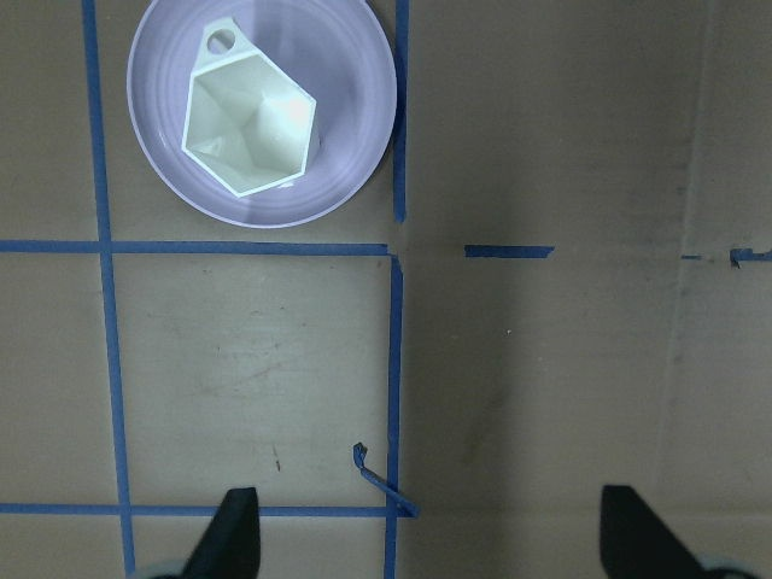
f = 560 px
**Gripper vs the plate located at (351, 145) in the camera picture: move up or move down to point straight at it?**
Up

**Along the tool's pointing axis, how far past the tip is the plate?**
Approximately 29.3 centimetres

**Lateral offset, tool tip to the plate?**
4.2 centimetres to the left

